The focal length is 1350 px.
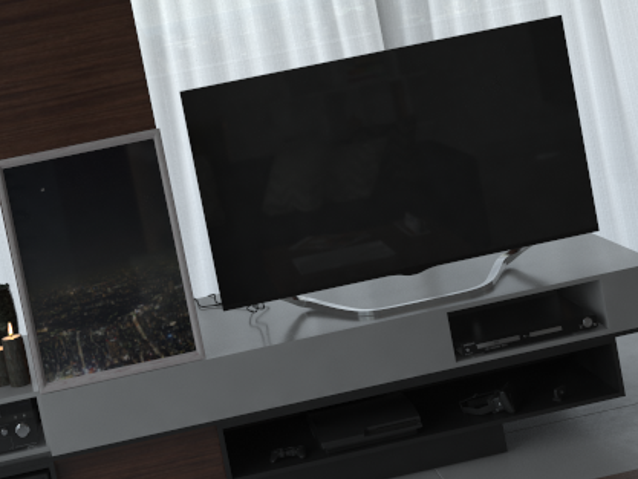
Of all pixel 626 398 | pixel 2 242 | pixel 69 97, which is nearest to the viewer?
pixel 69 97

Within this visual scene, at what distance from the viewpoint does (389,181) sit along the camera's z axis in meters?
4.28

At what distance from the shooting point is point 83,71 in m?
3.92

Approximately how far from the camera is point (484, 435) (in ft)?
14.1

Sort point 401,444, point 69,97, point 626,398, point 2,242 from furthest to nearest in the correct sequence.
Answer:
point 2,242, point 626,398, point 401,444, point 69,97

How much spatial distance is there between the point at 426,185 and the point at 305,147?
404 millimetres

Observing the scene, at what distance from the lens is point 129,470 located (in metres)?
4.13

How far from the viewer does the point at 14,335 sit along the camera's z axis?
4128 mm

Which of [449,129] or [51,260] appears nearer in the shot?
[51,260]

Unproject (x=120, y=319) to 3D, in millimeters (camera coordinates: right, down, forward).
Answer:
(-592, 235, 4024)

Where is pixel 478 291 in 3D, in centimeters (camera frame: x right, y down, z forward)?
(49, 16, 425)

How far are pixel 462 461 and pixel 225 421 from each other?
759 mm

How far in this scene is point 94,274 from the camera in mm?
3998

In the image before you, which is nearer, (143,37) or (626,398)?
(626,398)

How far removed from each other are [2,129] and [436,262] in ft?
4.67

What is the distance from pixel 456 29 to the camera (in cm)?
562

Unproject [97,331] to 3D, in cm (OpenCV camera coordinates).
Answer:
(-66, 27, 402)

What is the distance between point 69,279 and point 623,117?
2728 millimetres

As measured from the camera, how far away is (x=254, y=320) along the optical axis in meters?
4.43

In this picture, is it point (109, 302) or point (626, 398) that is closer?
point (109, 302)

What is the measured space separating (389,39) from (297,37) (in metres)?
0.38

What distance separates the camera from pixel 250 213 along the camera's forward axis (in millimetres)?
4221

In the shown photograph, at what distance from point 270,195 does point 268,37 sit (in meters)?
1.43
